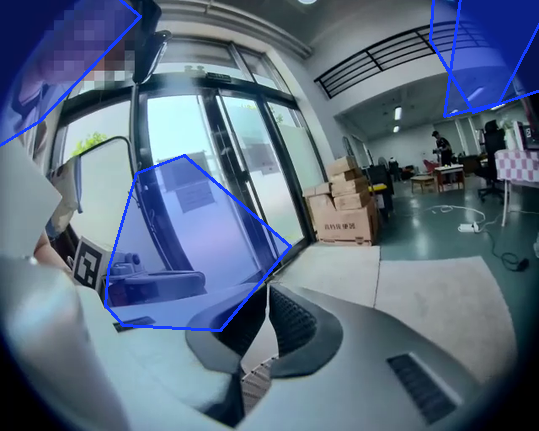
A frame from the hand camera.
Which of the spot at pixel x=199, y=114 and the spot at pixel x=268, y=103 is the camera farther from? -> spot at pixel x=268, y=103
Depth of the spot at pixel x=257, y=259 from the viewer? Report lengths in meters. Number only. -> 1.271
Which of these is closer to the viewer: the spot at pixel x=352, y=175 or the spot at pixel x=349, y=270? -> spot at pixel x=349, y=270
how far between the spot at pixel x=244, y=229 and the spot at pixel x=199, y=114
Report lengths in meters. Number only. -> 1.322
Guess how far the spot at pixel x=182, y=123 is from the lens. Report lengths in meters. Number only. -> 0.925
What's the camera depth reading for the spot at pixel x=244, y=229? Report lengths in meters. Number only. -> 1.222
